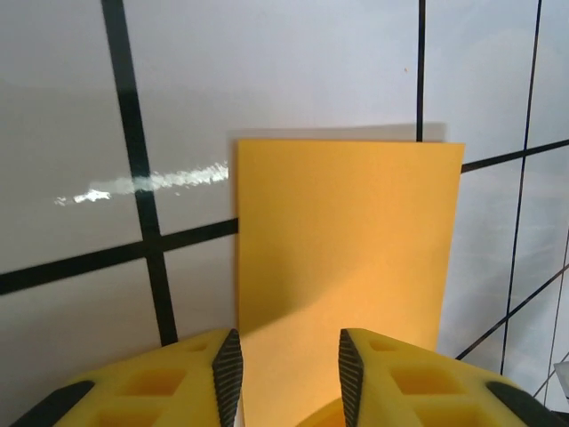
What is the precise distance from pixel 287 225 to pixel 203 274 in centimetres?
2.7

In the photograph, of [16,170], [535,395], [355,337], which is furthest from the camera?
[535,395]

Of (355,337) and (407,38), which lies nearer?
(355,337)

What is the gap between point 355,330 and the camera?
0.09 metres

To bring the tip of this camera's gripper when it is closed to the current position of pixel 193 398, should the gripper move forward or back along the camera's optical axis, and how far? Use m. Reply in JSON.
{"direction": "back", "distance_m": 0.033}

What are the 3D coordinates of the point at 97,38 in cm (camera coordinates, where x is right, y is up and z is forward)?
(-3.4, 3.3, 6.5)

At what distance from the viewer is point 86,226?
2.70 inches

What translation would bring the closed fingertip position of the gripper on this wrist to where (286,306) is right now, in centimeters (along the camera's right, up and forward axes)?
(0.0, 0.8, 0.9)

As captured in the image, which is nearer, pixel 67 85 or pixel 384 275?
pixel 67 85

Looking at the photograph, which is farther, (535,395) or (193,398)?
(535,395)

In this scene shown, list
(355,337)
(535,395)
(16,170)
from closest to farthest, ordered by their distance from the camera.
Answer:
(16,170)
(355,337)
(535,395)

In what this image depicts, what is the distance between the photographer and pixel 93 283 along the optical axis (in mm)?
71

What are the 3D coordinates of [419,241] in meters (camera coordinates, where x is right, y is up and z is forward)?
(0.054, -0.010, 0.139)

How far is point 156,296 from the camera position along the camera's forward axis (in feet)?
0.26

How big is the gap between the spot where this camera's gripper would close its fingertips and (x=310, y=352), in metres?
0.02

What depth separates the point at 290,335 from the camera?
10.6cm

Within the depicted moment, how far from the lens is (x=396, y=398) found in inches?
2.31

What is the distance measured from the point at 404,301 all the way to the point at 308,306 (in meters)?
0.05

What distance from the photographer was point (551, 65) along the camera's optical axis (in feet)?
0.63

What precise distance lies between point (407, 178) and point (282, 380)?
0.08 m

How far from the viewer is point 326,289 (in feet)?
0.37

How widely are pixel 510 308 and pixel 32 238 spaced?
0.810 feet

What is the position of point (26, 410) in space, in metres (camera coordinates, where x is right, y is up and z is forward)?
(-0.050, -0.038, 0.068)

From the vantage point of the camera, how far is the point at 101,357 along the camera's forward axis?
0.244ft

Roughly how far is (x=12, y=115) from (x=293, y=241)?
2.71 inches

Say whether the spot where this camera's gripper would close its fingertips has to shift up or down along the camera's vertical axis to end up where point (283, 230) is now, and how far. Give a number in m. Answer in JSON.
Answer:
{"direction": "up", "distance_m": 0.030}

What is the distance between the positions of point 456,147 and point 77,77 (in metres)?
0.14
